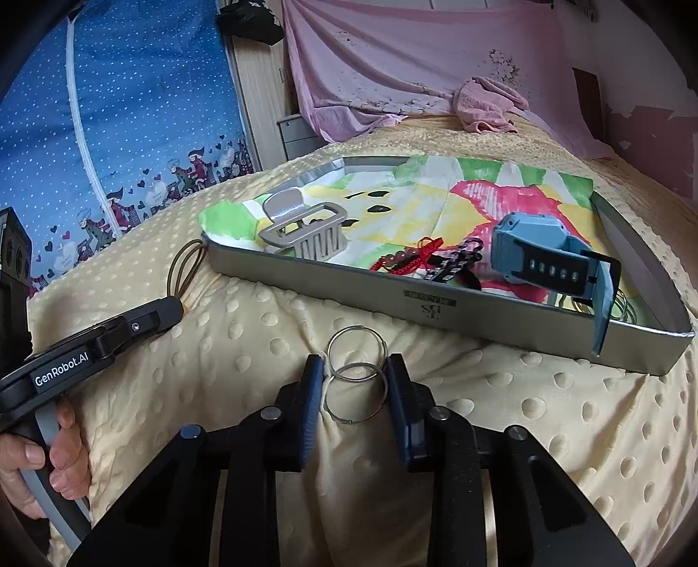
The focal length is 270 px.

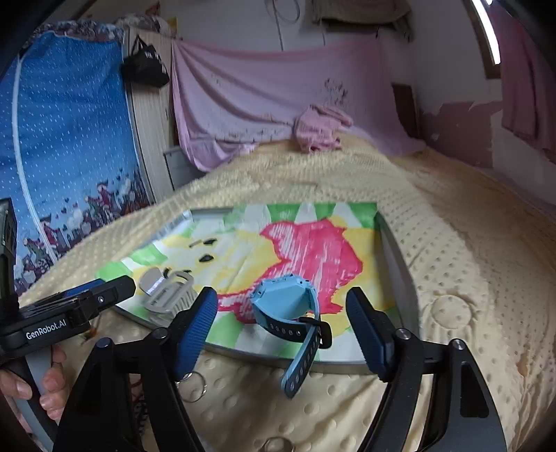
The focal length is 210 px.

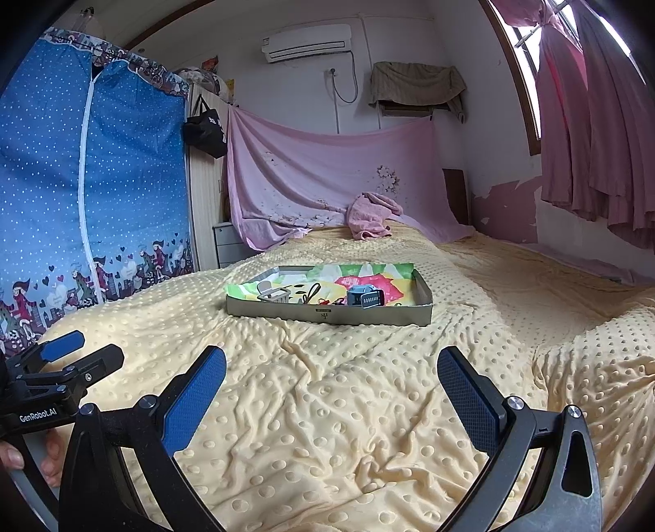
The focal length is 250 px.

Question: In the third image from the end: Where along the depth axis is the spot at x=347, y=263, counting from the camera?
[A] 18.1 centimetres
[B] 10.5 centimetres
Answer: [A]

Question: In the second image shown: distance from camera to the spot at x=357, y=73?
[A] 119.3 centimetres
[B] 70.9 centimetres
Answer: [A]

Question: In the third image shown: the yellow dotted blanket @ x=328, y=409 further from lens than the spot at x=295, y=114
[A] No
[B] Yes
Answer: [A]

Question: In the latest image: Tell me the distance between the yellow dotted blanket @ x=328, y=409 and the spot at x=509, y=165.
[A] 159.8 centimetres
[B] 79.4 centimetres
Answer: [A]

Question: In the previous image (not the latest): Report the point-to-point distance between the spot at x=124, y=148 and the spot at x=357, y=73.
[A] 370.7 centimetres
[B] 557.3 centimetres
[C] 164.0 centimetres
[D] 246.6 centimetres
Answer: [C]

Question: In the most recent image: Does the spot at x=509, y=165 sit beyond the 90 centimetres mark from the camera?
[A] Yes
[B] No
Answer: [A]

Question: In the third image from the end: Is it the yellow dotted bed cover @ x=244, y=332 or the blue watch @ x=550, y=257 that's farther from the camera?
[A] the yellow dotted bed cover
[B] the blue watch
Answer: [A]

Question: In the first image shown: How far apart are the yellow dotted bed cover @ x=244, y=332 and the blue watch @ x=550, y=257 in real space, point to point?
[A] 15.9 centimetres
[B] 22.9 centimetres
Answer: [A]

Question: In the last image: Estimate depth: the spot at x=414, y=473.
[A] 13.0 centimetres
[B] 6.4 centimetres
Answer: [A]

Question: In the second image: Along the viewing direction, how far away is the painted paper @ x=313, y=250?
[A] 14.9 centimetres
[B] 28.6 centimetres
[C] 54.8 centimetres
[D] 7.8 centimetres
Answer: [B]

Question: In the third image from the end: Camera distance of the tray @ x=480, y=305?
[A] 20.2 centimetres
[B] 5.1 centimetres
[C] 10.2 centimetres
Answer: [C]

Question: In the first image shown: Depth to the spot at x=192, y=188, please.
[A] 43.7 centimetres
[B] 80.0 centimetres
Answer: [B]

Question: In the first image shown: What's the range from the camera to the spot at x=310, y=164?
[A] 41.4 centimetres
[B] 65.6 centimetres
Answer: [A]

